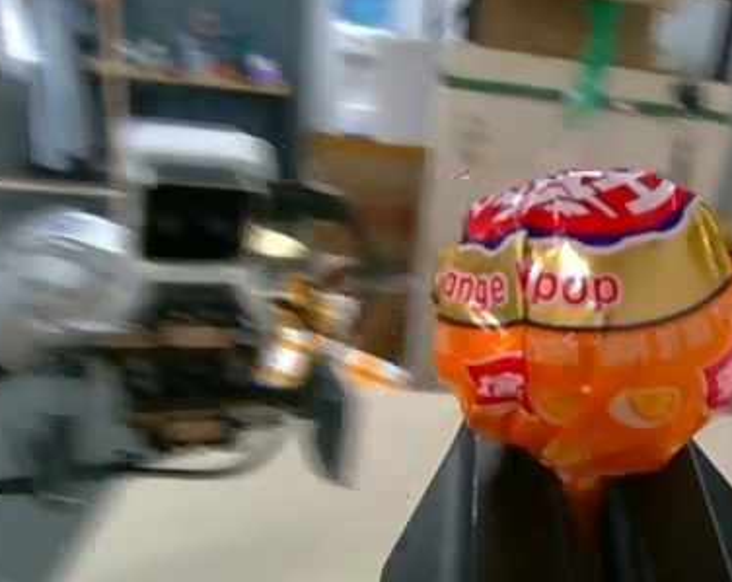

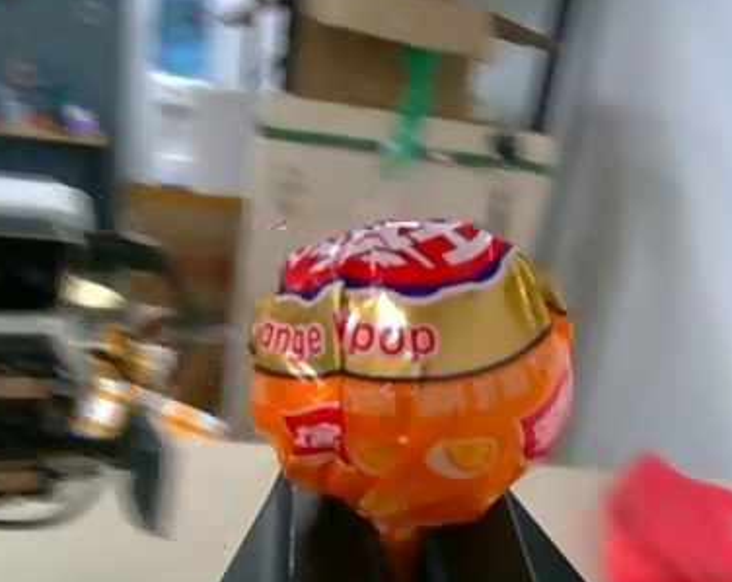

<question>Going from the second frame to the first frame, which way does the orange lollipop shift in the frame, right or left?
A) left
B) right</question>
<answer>B</answer>
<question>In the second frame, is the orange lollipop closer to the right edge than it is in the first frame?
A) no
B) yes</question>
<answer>A</answer>
